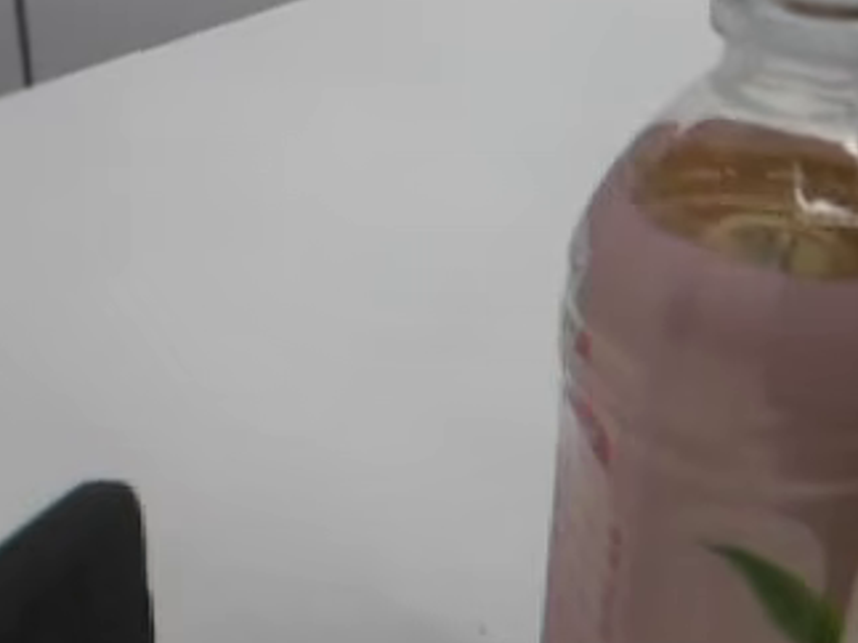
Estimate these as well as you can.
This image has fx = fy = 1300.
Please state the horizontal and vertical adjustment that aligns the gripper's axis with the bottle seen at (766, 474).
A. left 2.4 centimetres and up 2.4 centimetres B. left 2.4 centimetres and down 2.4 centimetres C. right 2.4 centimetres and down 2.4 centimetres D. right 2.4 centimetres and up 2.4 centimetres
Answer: C
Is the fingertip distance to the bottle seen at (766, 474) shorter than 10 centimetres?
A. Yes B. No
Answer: A
